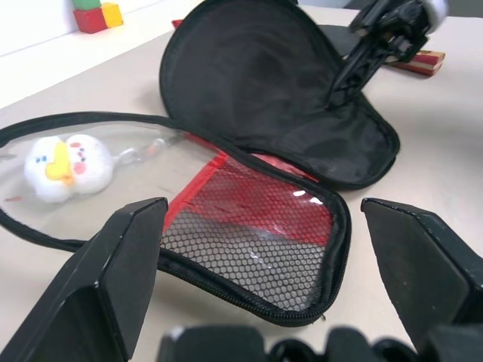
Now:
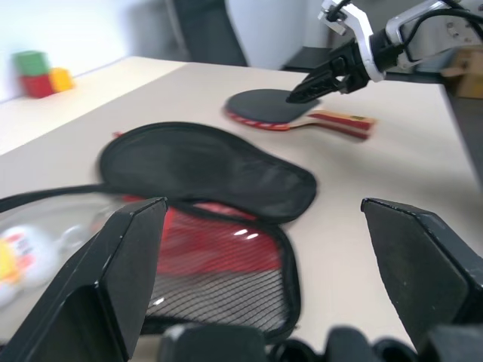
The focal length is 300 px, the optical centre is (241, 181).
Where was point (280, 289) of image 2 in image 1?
[317, 268]
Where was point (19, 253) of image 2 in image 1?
[78, 160]
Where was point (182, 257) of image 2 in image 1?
[221, 203]
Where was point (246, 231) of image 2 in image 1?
[301, 194]
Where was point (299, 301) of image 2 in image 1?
[334, 288]
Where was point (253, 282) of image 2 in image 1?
[290, 251]
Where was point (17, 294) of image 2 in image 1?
[72, 197]
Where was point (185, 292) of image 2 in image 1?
[212, 240]
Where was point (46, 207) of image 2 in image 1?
[116, 124]
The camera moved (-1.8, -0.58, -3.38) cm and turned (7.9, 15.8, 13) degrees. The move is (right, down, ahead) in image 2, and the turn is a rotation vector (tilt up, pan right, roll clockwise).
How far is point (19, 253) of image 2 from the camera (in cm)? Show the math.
Same point in image 1: (78, 160)
Lens distortion: small
With the camera's turn undone = (78, 160) rotated by (-7.9, -15.8, -13) degrees = (-49, 258)
Shift in x = -49 − 19 = -68 px
Pixels from centre = -49 − 241 = -290 px
Depth = (focal length × move right − pixels from centre × move ahead) / shift = (300 × (-1.8) − (-290) × (-3.38)) / (-68) = (-540 − 980.2) / (-68) = -1520.2 / (-68) = 22.4 cm
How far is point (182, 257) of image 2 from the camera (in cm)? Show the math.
Same point in image 1: (221, 203)
Lens distortion: small
With the camera's turn undone = (221, 203) rotated by (-7.9, -15.8, -13) degrees = (144, 262)
Shift in x = 144 − 182 = -38 px
Pixels from centre = 144 − 241 = -97 px
Depth = (focal length × move right − pixels from centre × move ahead) / shift = (300 × (-1.8) − (-97) × (-3.38)) / (-38) = (-540 − 327.86) / (-38) = -867.86 / (-38) = 22.8 cm
